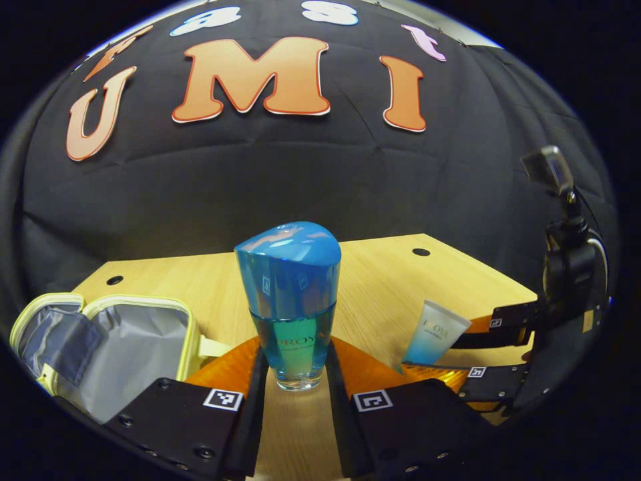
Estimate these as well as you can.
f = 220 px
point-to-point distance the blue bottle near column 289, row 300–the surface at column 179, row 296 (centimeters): 39.2
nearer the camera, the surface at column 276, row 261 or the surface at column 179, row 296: surface at column 276, row 261
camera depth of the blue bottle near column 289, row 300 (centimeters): 7.8
